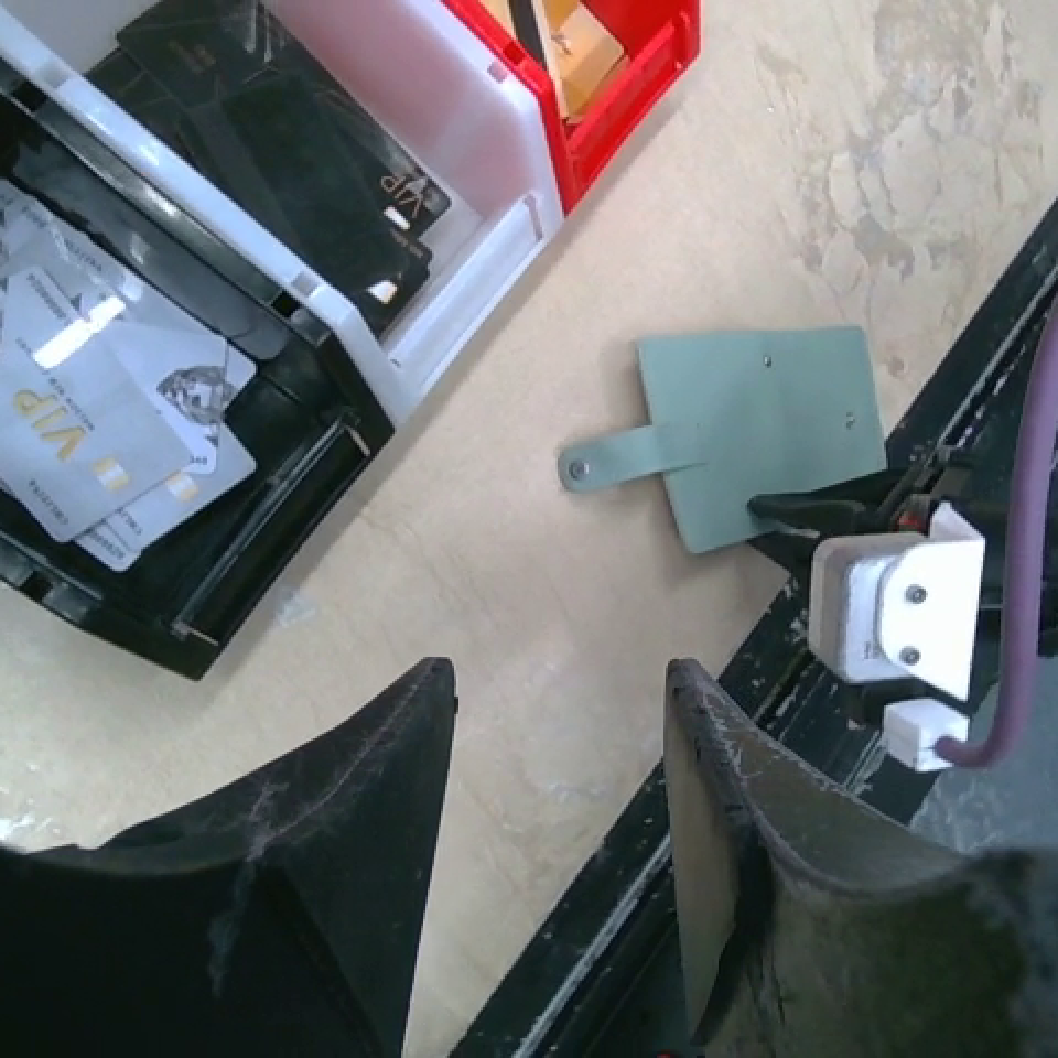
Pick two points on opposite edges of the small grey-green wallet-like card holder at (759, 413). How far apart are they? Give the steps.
True span ≈ 10.6 cm
Opposite edges: (713, 333), (728, 542)
Span in the image = √((728 - 713)² + (542 - 333)²) = 210 px
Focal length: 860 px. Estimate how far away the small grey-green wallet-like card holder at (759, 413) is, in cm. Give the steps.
Distance from the camera = focal length · true span / span in the image = 860 · 10.6 / 210 = 43.4 cm
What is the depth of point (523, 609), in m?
0.392
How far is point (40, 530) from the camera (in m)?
0.297
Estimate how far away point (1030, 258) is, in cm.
55.7
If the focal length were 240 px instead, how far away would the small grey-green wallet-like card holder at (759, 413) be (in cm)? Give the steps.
Distance from the camera = focal length · true span / span in the image = 240 · 10.6 / 210 = 12.1 cm
